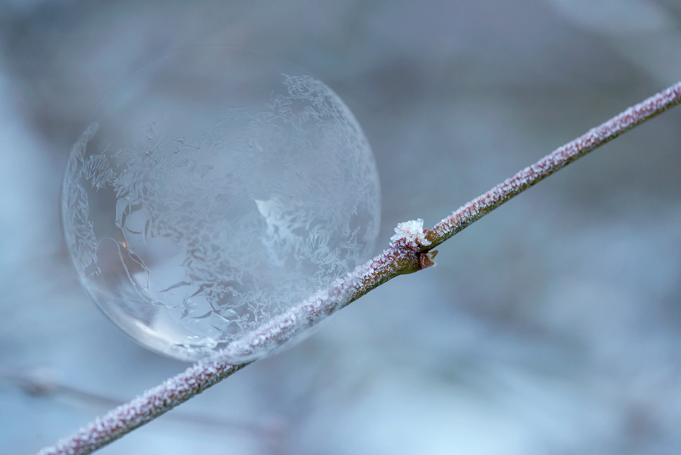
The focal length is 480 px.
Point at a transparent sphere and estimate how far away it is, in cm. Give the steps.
Location: (217, 196)
Opposite edges: (81, 281), (351, 114)
Apparent size = √((351 - 81)² + (281 - 114)²) = 317 px
Physical size ≈ 3.9 cm
Depth = focal length × physical size / apparent size = 480 × 3.9 / 317 = 5.9 cm
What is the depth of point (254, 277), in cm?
5.7
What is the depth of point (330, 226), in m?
0.061
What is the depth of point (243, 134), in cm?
5.9
